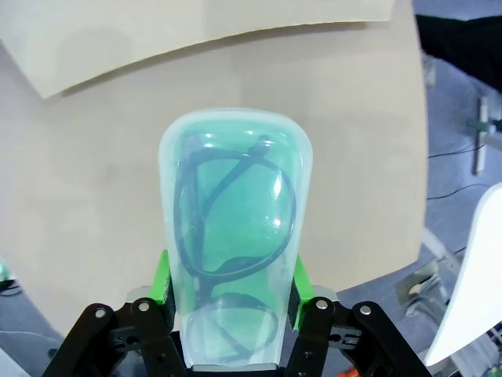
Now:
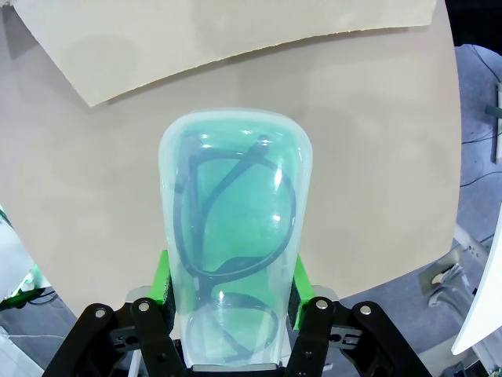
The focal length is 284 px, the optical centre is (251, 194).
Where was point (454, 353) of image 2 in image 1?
[428, 363]
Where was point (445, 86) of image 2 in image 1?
[408, 89]
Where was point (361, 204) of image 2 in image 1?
[317, 208]
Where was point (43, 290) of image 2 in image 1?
[10, 282]
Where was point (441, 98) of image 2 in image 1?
[404, 102]
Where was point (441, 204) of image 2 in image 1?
[404, 211]
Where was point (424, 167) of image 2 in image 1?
[385, 172]
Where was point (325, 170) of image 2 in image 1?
hidden
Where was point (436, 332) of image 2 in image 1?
[413, 342]
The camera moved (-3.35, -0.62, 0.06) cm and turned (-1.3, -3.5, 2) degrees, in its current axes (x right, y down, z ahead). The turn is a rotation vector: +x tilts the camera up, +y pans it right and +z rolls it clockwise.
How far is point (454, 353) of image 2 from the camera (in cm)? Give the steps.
In image 1: (428, 363)
Lens distortion: too large to triangulate
Estimated depth ~ 58.6 cm
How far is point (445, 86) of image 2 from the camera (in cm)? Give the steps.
In image 1: (408, 89)
Lens distortion: too large to triangulate
Estimated depth ~ 25.7 cm
